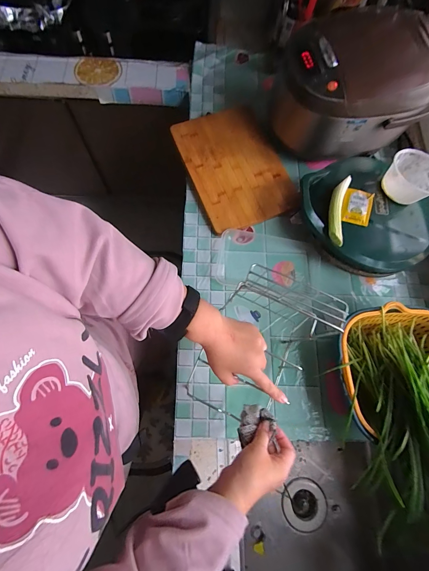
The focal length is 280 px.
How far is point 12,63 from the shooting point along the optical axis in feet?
2.622

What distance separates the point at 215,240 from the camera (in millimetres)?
683

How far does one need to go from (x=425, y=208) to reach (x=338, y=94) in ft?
1.046

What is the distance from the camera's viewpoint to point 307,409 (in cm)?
59.8

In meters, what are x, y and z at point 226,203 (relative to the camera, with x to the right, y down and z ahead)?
(0.026, -0.211, 0.685)

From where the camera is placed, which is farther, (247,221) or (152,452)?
(152,452)

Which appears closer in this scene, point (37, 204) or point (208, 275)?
point (37, 204)

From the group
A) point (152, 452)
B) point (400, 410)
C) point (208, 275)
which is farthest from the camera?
point (152, 452)

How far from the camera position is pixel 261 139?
74.8 centimetres

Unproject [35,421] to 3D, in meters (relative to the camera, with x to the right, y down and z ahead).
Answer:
(-0.129, 0.096, 0.196)

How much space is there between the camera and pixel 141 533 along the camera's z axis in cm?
34.7

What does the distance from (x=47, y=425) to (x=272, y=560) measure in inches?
31.07

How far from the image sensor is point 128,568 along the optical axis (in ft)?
1.001

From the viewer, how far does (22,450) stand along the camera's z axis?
0.183m

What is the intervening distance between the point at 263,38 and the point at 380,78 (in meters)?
0.446

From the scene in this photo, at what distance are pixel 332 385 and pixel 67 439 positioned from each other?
60.2 cm

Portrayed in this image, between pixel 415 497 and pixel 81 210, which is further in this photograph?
pixel 415 497

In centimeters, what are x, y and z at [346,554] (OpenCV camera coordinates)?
(30.2, 62.1, 70.6)

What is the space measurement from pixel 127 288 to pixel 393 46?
87.0 cm

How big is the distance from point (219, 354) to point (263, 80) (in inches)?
33.03

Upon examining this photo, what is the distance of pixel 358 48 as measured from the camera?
2.271 ft

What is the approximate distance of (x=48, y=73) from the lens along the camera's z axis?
80.2 centimetres

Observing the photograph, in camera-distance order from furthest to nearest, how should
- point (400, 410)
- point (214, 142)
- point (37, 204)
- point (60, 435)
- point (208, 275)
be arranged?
point (214, 142)
point (208, 275)
point (400, 410)
point (37, 204)
point (60, 435)
